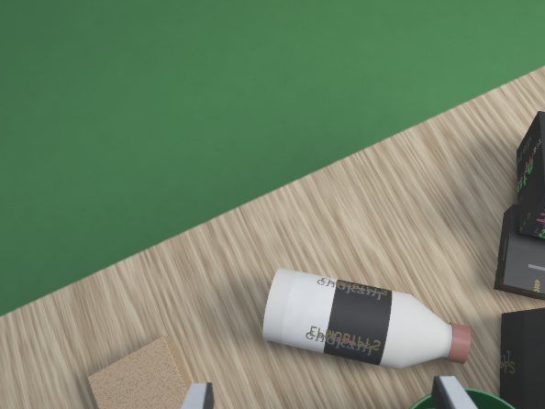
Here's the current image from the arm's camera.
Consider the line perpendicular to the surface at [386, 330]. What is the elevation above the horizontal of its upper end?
79 deg

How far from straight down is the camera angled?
21 deg

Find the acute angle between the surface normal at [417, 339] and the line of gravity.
32 deg

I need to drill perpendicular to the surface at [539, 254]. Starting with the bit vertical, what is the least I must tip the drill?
0 deg

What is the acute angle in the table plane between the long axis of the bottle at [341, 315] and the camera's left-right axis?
13 deg

